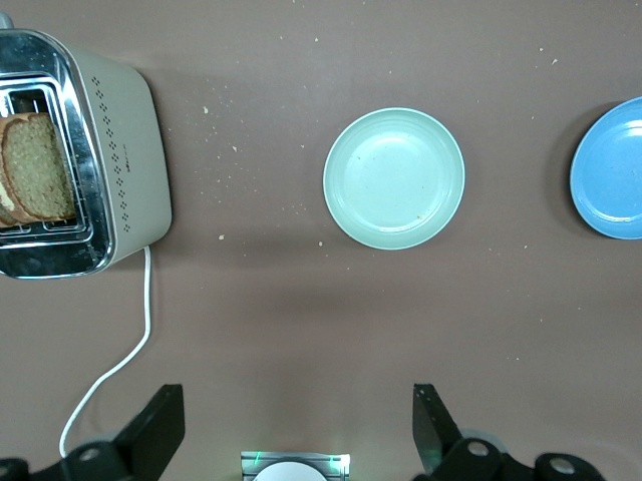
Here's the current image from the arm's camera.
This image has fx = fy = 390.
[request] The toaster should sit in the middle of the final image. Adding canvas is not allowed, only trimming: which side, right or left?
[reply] right
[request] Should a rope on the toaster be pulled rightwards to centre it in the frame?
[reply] yes
